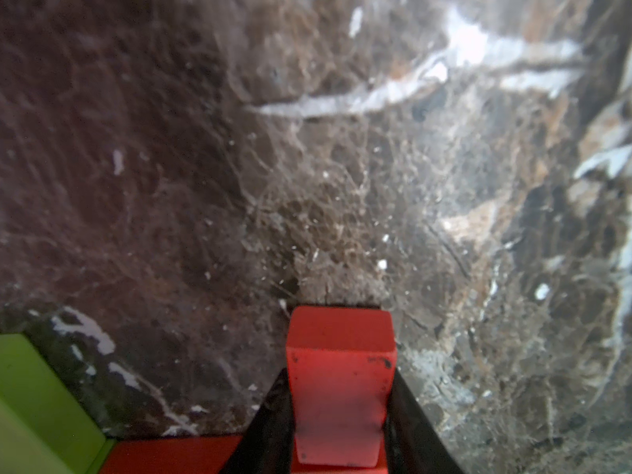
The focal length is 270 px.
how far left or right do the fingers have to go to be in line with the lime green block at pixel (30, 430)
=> Left: 4.0 in
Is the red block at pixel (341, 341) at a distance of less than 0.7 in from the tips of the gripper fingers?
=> No
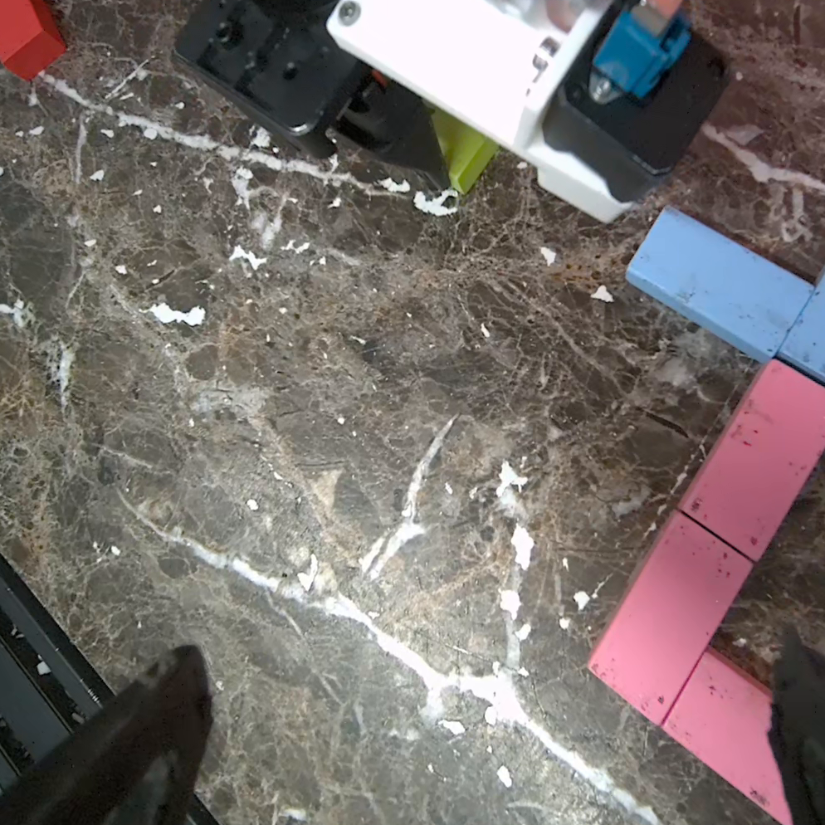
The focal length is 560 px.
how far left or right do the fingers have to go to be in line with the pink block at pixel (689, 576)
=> Right: 2.7 in
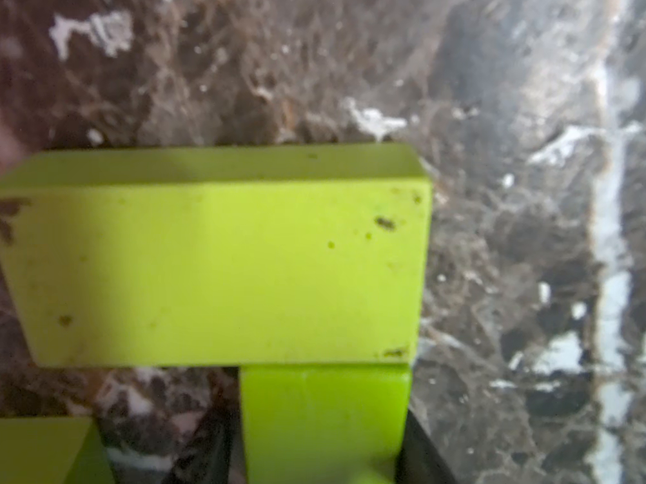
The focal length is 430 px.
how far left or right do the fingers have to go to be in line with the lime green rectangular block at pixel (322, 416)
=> Right: 0.1 in
